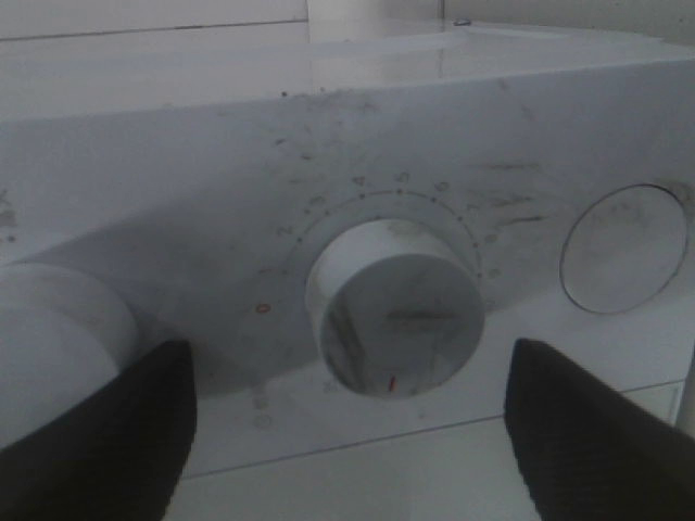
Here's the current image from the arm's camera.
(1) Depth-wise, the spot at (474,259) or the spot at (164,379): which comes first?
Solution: the spot at (164,379)
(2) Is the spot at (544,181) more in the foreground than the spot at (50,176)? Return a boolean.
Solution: false
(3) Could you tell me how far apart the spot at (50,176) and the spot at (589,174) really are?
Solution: ~12 centimeters
